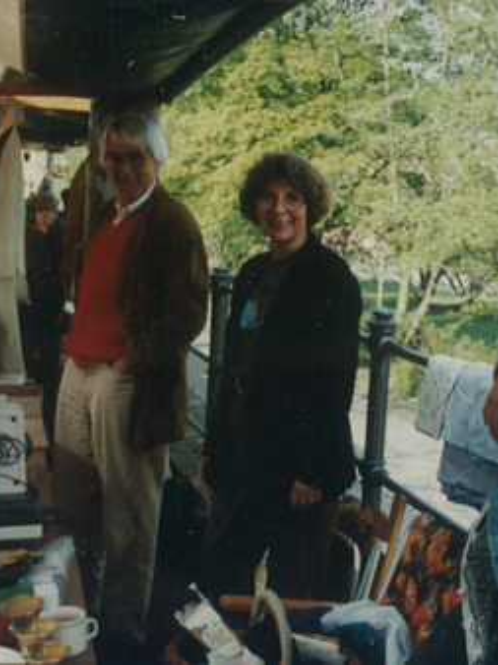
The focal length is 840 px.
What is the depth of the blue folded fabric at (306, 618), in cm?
250.4
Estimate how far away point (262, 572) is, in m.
3.307
